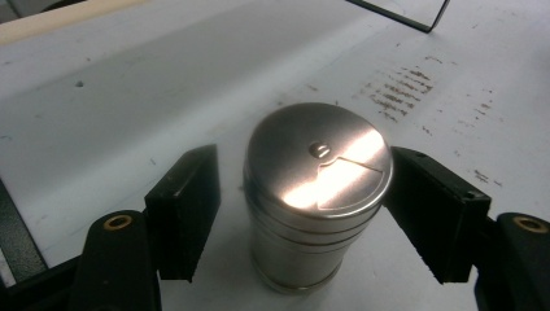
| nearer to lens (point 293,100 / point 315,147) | point 315,147 |
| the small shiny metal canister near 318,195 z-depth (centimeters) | 7 |
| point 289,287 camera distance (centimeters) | 12 |
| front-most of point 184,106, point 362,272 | point 362,272 |
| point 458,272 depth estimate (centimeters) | 7 |
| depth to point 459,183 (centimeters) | 7 |
